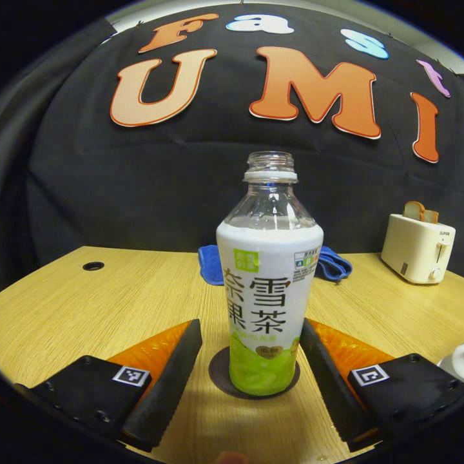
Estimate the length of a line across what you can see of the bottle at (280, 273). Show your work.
True size ≈ 4.7 cm
Endpoints: (222, 273), (314, 273)
Size in pixels = 314 − 222 = 92 px
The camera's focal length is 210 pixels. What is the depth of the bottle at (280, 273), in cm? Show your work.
Distance from the camera = focal length × true size ÷ size in pixels = 210 × 4.7 ÷ 92 = 10.7 cm
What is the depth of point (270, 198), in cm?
9.9
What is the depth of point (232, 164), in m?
0.44
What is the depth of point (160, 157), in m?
0.43
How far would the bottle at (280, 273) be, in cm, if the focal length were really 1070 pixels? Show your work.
Distance from the camera = focal length × true size ÷ size in pixels = 1070 × 4.7 ÷ 92 = 54.7 cm
